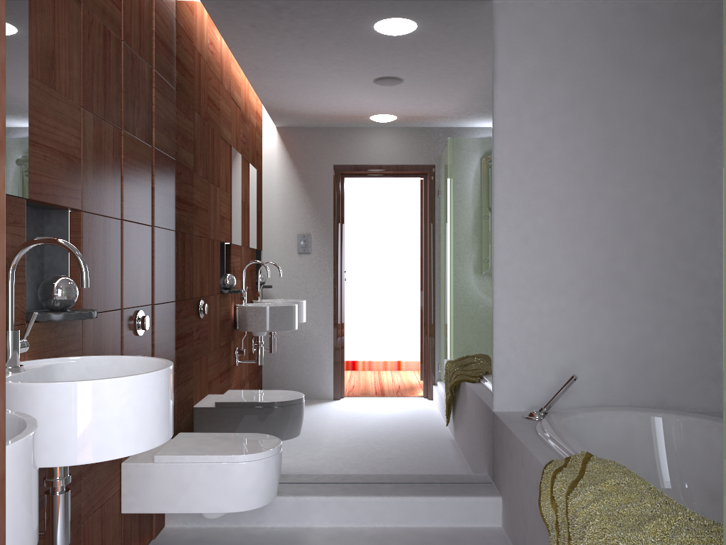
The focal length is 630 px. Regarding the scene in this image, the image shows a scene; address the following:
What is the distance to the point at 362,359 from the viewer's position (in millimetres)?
2846

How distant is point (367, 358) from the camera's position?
2.84m

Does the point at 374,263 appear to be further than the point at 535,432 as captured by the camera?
Yes

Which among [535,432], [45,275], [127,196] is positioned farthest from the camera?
[535,432]

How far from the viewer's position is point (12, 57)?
153 centimetres

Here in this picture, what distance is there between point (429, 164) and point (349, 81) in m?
0.52

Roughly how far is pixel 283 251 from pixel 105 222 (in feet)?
2.98

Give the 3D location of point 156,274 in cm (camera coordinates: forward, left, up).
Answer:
(257, 85, -1)

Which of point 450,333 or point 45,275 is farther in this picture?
point 450,333

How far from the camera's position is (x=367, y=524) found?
2.69 meters

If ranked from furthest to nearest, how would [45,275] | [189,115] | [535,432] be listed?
[189,115] > [535,432] > [45,275]

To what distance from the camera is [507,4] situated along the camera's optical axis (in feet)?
9.41

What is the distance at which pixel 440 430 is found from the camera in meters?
2.85

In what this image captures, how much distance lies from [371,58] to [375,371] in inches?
55.7

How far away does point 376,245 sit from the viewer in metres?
2.84

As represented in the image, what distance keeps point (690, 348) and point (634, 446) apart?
55cm

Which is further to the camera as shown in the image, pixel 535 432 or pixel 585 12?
pixel 585 12

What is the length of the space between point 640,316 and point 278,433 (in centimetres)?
173

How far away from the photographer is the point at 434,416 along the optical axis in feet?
9.34

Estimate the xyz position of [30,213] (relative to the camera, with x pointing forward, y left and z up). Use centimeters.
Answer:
(184, 97, 17)

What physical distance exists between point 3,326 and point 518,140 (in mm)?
2759

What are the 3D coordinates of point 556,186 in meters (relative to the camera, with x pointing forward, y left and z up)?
(2.87, -0.88, 0.39)

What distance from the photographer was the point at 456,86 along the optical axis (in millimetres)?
2846
